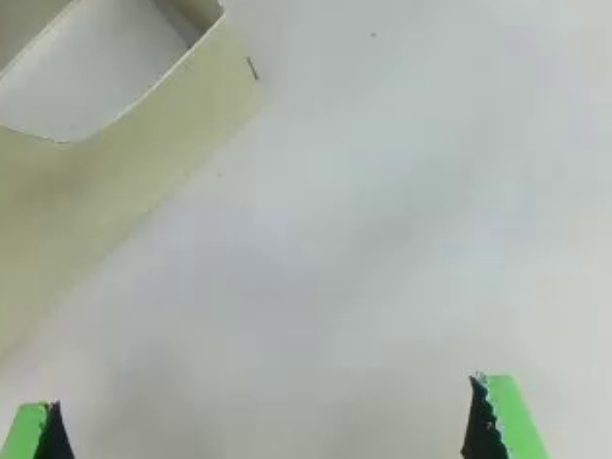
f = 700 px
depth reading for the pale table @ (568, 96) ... 9 inches
